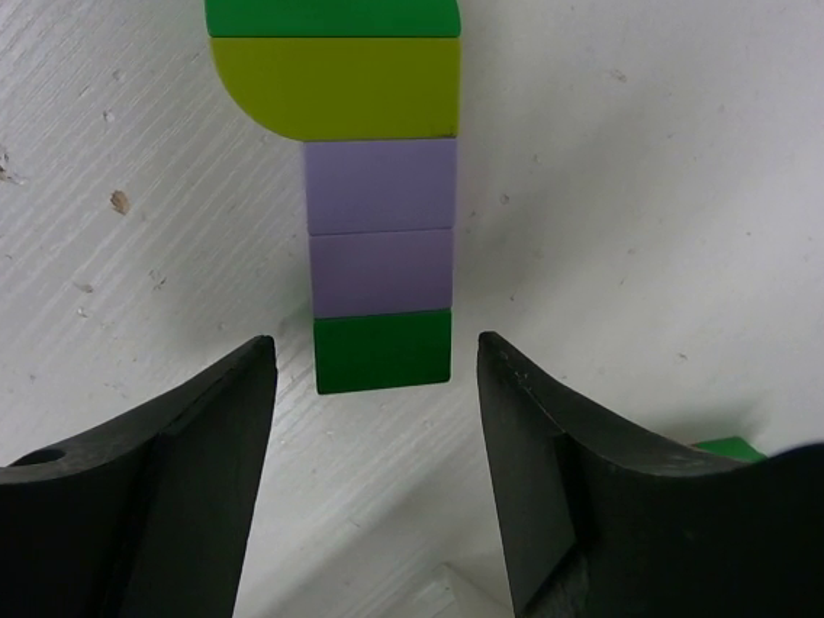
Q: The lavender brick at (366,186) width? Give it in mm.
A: 19
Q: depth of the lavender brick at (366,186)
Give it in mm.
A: 117
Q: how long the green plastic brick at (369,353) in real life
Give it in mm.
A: 31
